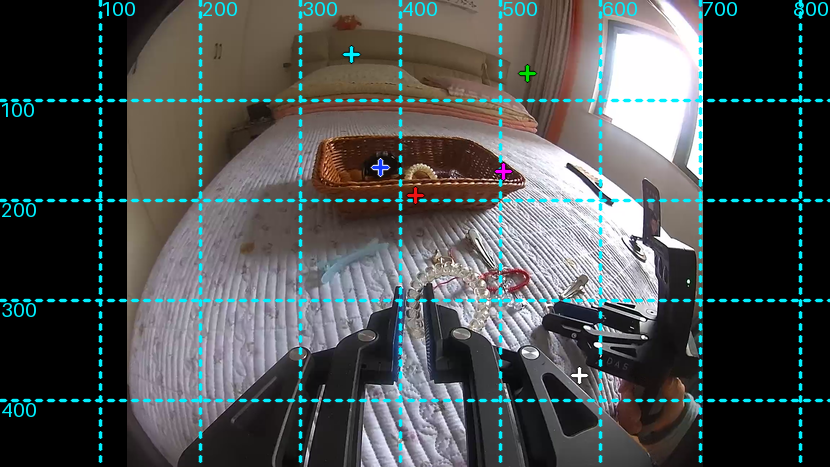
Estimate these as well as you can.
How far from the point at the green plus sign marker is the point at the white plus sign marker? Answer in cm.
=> 267 cm.
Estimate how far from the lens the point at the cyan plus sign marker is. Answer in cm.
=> 117 cm.
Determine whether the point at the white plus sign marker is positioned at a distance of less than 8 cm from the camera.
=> No.
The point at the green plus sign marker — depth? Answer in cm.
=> 167 cm.
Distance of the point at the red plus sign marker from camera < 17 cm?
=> No.
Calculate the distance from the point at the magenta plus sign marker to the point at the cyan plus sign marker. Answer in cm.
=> 163 cm.
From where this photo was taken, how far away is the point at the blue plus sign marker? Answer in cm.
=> 29 cm.
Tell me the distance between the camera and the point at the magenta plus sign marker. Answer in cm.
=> 32 cm.
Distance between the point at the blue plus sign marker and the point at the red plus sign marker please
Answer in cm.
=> 7 cm.
